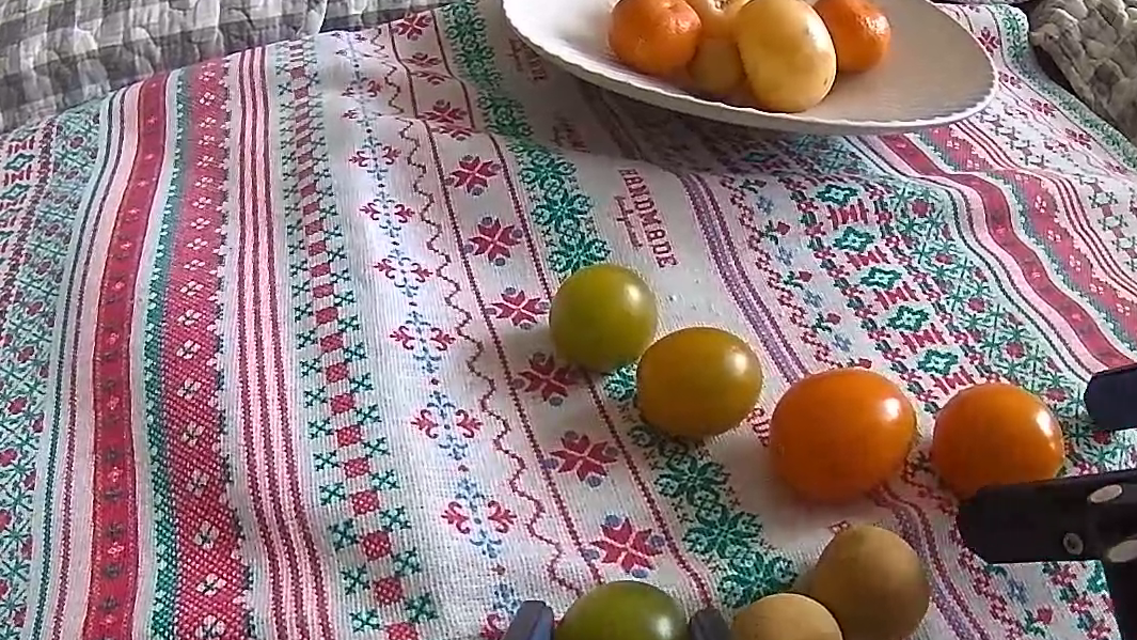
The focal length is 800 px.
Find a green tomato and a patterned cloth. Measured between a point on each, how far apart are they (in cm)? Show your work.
Green tomato: pixel (603, 309), depth ≈ 20.4 cm
Patterned cloth: pixel (189, 387), depth ≈ 19.1 cm
Offset across the image ≈ 11.3 cm
Depth offset = 20.4 − 19.1 = 1.3 cm
Straight-line distance = √(offset across the image² + depth offset²) = √(11.3² + 1.3²) = 11.4 cm
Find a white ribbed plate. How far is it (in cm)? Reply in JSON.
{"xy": [936, 73], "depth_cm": 30.0}
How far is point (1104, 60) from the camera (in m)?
0.363
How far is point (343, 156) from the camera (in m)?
0.256
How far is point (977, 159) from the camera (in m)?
0.308
